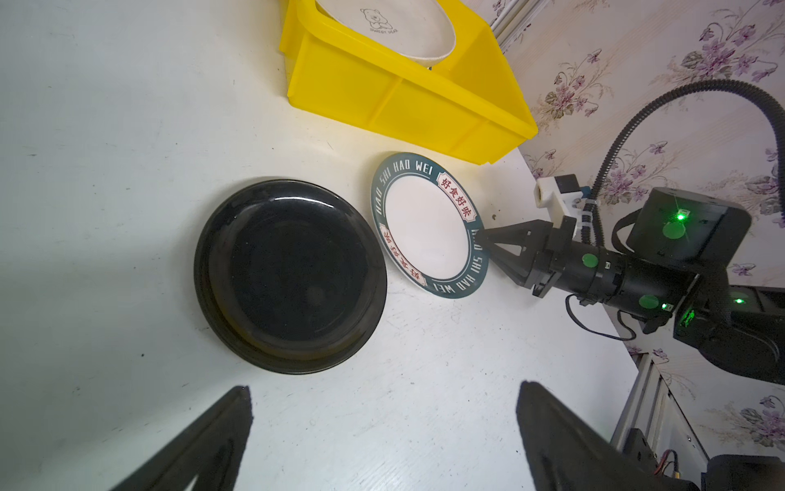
The true width of the black plate at (290, 273) is 15 centimeters.
The distance of the cream bear plate at (410, 26) from the lettered plate at (426, 219) is about 24 centimeters.
Looking through the camera, the lettered plate at (426, 219) is about 34 centimeters away.
The cream bear plate at (410, 26) is at a depth of 37 centimeters.
Seen from the camera, the yellow plastic bin lies at a depth of 34 centimeters.
